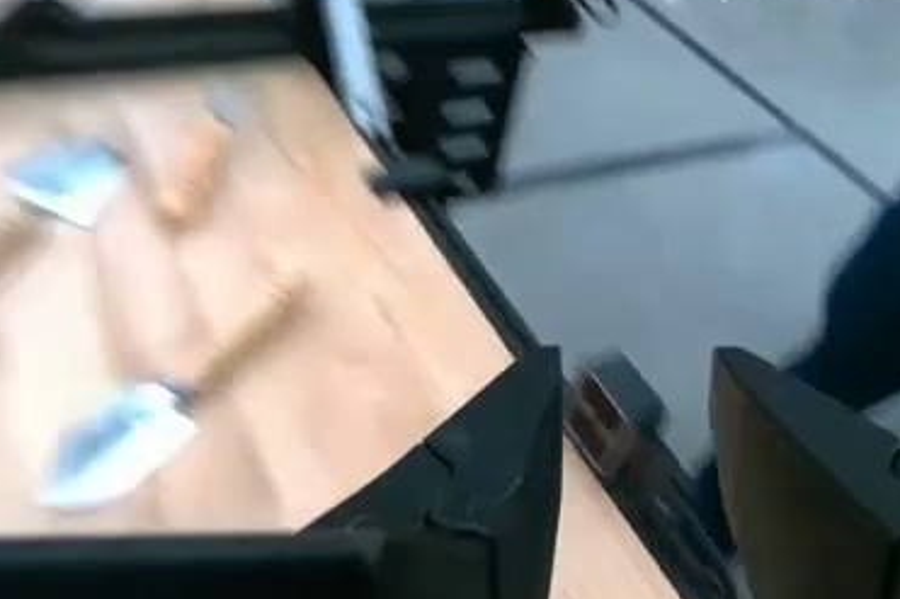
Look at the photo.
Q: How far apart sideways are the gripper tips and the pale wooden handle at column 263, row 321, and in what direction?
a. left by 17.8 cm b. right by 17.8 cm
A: a
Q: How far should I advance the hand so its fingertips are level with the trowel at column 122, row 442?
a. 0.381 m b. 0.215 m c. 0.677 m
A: b
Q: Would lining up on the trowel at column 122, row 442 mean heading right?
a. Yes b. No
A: b
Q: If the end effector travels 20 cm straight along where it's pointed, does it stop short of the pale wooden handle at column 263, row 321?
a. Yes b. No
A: a
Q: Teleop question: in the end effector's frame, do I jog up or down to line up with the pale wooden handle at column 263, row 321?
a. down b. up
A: a
